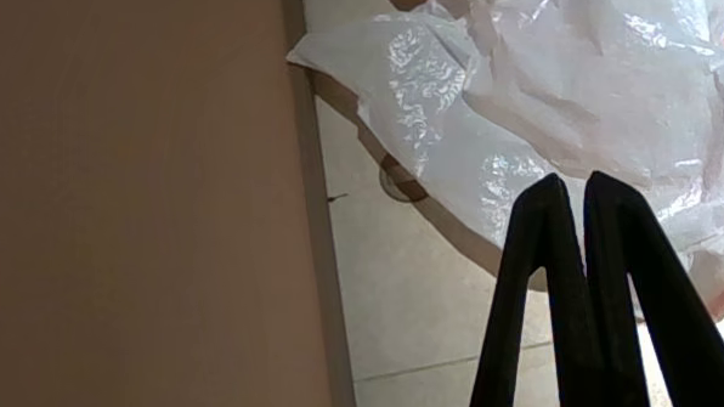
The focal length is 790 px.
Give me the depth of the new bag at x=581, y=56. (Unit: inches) 22.5
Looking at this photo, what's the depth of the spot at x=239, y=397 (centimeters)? 47.1
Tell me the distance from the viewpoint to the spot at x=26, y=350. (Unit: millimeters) 303
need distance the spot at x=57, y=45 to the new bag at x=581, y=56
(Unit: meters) 0.353
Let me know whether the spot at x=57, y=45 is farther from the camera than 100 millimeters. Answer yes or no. Yes.
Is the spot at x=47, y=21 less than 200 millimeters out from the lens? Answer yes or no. No.
